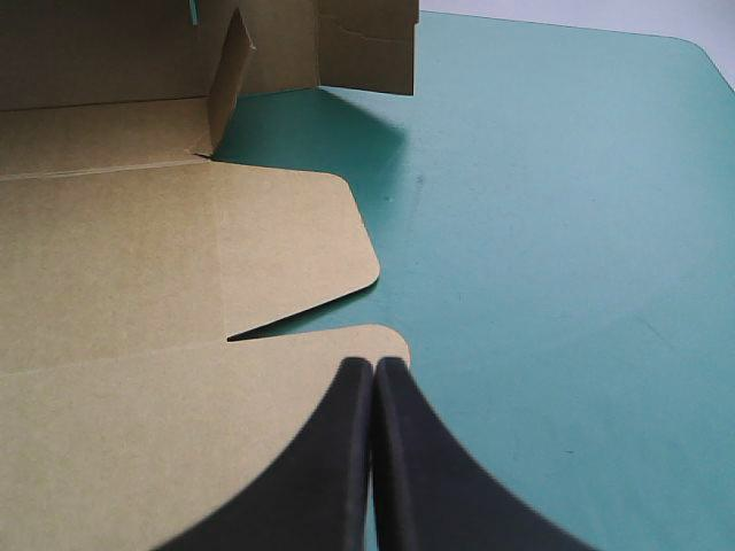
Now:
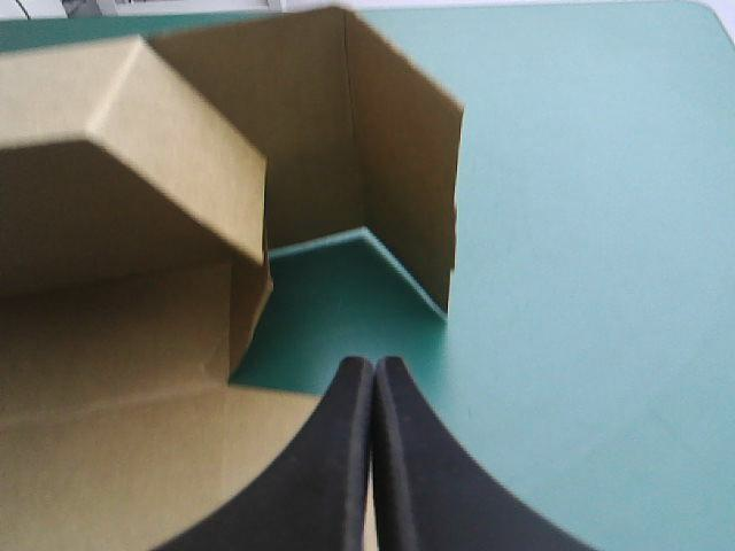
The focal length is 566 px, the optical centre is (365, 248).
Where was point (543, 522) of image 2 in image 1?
on the gripper
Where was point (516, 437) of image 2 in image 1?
[501, 324]
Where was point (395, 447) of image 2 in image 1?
on the gripper
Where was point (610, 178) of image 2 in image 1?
[602, 141]
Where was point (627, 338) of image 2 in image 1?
[613, 260]
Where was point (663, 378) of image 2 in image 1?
[645, 294]
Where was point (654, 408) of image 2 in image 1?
[636, 316]
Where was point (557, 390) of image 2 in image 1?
[543, 292]
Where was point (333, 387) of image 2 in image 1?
on the gripper
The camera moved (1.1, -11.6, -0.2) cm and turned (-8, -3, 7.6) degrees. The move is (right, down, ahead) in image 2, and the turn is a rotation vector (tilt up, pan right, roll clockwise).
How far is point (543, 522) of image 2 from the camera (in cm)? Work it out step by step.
In image 1: it moves with the camera, so can't triangulate
Depth: about 6.6 cm
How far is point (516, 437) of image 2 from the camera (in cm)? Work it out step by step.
In image 1: (501, 324)
Lens distortion: small
Without the rotation = (501, 324) rotated by (8, 3, -7.6) degrees = (535, 225)
Parallax in y = 225 - 437 = -212 px
Pixels from centre = 225 - 248 = -23 px
Depth = (focal length * move down - pixels from centre * move ahead) / parallax = (566 * (-11.6) - (-23) * (-0.2)) / (-212) = (-6565.6 - 4.6) / (-212) = -6570.2 / (-212) = 31.0 cm
